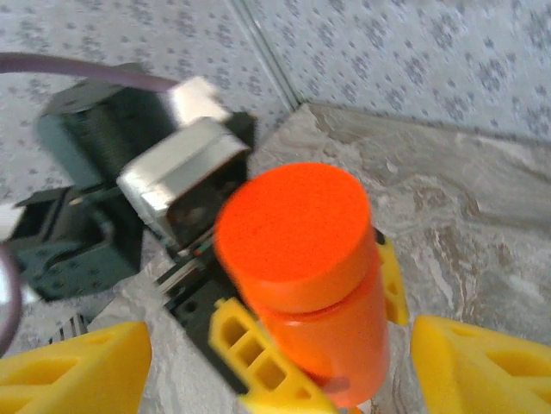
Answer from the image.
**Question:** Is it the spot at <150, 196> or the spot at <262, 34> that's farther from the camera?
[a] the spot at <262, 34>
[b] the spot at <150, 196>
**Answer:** [a]

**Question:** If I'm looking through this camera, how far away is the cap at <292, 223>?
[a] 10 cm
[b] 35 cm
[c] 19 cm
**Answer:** [a]

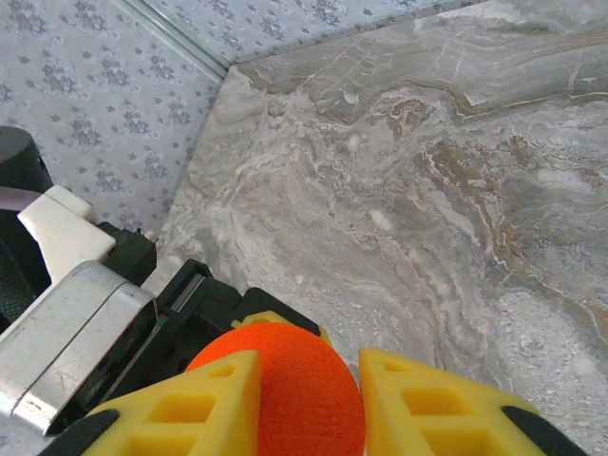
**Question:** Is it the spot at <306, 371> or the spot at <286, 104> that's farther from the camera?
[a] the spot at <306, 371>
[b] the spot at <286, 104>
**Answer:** [b]

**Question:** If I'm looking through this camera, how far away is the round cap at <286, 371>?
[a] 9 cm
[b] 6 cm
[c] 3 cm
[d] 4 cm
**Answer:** [a]

